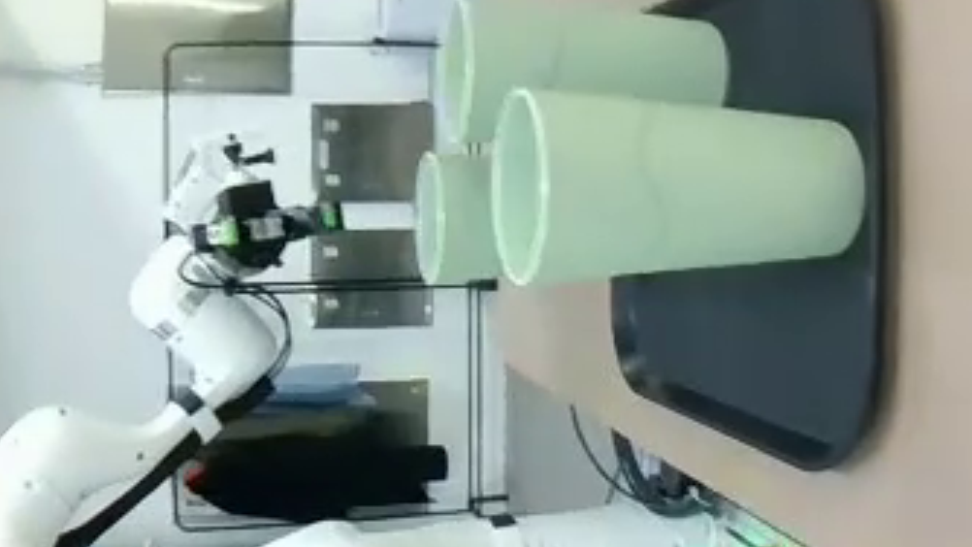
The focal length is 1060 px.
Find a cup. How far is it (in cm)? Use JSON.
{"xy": [612, 187], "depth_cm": 42.6}
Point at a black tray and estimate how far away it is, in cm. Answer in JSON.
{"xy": [766, 353], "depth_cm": 56.0}
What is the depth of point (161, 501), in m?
4.23
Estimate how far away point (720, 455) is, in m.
0.61
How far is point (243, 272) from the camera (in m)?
1.07
